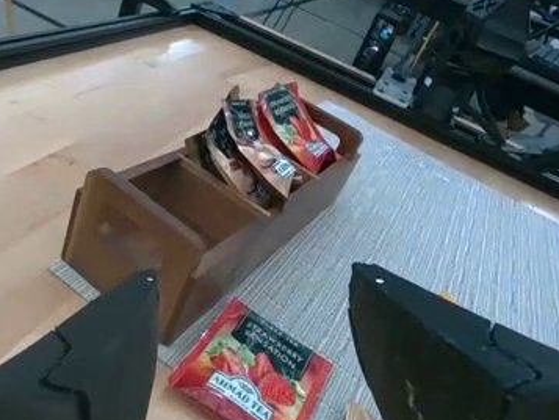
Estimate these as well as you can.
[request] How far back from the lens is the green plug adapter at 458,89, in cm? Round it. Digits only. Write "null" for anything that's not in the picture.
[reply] null
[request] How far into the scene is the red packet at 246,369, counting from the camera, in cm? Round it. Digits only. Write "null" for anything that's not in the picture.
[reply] 26
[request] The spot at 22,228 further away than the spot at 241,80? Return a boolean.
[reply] False
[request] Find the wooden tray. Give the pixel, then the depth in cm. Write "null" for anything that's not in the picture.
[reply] 215,209, 30 cm
